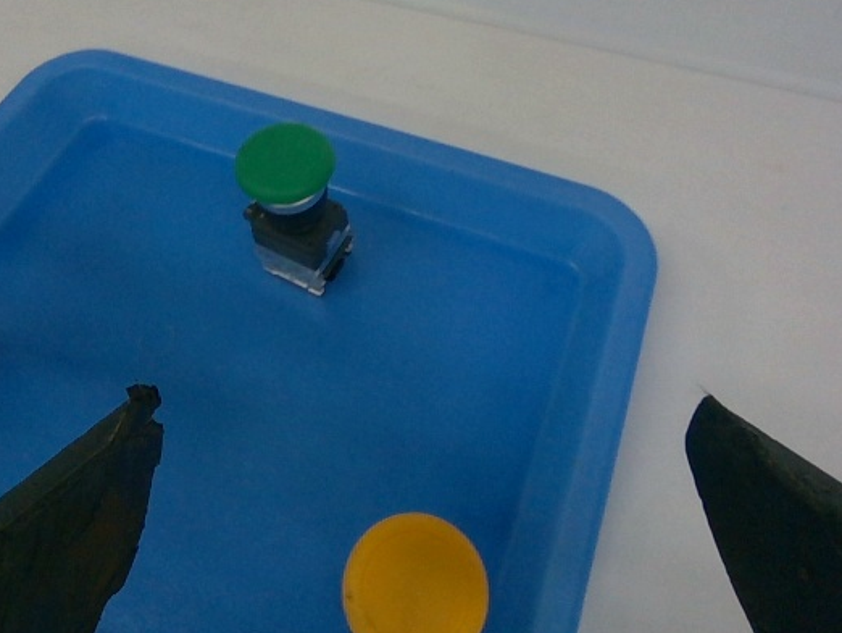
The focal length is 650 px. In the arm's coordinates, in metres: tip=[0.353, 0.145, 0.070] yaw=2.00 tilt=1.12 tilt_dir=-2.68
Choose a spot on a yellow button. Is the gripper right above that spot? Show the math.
Yellow button: at (415, 580)
Spot straight below the gripper: (420, 542)
Offset right in the image: about -0.001 m
Offset up in the image: about -0.009 m
Image right, in the arm's axes = (cos(yaw), sin(yaw)) = (cos(2.00), sin(2.00)) = (-0.416, 0.909)
Image up, in the arm's axes = (-sin(yaw), cos(yaw)) = (-0.909, -0.416)
Move = offset right * image right + offset up * image up = -0.001 * (-0.416, 0.909) + (-0.009) * (-0.909, -0.416) = (0.009, 0.003) m
Goal = tip + move = (0.353, 0.145) + (0.009, 0.003) = (0.362, 0.148) m
Length of the move = sqrt(0.009^2 + 0.003^2) = 0.009 m
Lined up (within 0.02 m)? 0.009 < 0.02, so yes
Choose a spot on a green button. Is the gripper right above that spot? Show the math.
Green button: at (284, 163)
Spot straight below the gripper: (420, 542)
Offset right in the image: about -0.048 m
Offset up in the image: about 0.134 m
Image right, in the arm's axes = (cos(yaw), sin(yaw)) = (cos(2.00), sin(2.00)) = (-0.416, 0.909)
Image up, in the arm's axes = (-sin(yaw), cos(yaw)) = (-0.909, -0.416)
Move = offset right * image right + offset up * image up = -0.048 * (-0.416, 0.909) + 0.134 * (-0.909, -0.416) = (-0.102, -0.099) m
Goal = tip + move = (0.353, 0.145) + (-0.102, -0.099) = (0.251, 0.046) m
Length of the move = sqrt((-0.102)^2 + (-0.099)^2) = 0.142 m
Lined up (within 0.02 m)? 0.142 >= 0.02, so no
